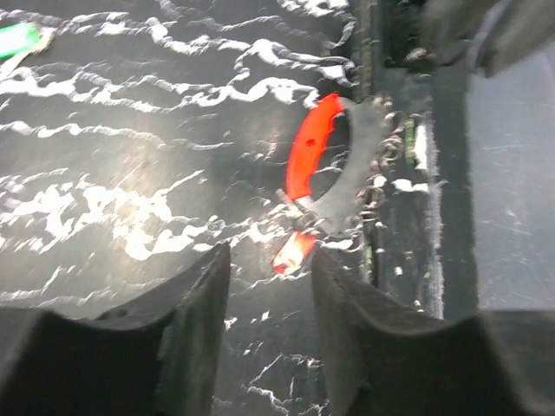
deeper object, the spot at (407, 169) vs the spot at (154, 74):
the spot at (407, 169)
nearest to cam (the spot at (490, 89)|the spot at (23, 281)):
the spot at (23, 281)
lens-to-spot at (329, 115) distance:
34.0cm
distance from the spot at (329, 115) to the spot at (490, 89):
21.8cm
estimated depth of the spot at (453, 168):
37.2cm
